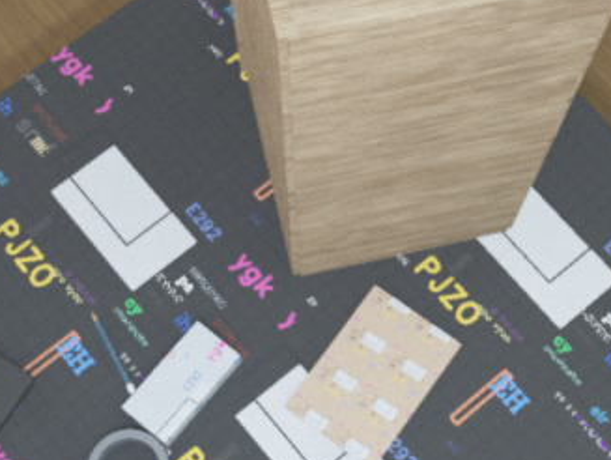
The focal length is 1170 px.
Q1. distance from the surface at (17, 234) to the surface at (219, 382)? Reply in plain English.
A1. The estimated distance from the surface at (219, 382) to the surface at (17, 234) is 1.1 feet.

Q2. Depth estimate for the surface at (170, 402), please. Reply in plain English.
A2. From the viewpoint of this photo, the surface at (170, 402) is 4.6 feet away.

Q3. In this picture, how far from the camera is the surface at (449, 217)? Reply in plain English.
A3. The distance from the camera to the surface at (449, 217) is 4.6 feet.

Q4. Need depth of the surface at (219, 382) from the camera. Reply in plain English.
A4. The image puts the surface at (219, 382) at a depth of 4.6 feet.

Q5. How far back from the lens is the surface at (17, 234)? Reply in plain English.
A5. Judging by eye, the surface at (17, 234) is 4.9 feet from the camera.

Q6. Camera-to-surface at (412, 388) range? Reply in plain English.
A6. The surface at (412, 388) sits 4.6 feet from the camera.

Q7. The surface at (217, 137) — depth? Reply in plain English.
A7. The range from the camera to the surface at (217, 137) is 5.1 feet.

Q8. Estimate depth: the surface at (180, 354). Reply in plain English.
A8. From where the picture was taken, the surface at (180, 354) is about 4.6 feet away.

